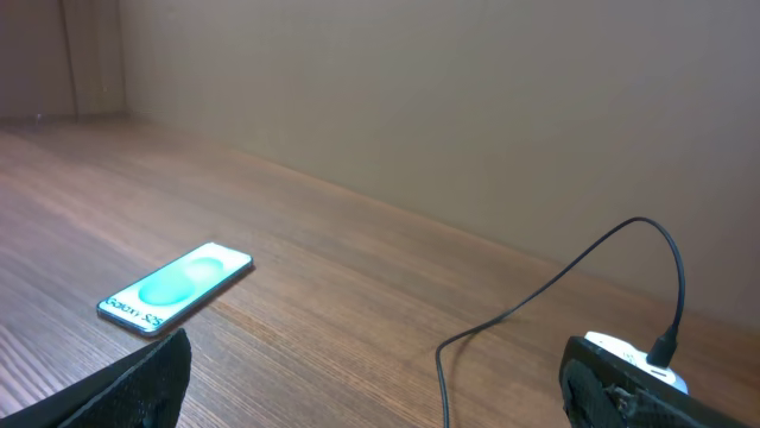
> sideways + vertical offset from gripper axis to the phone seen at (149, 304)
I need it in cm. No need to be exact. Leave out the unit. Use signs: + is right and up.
[-21, -15]
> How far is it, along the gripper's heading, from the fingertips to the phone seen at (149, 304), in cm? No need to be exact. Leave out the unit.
21
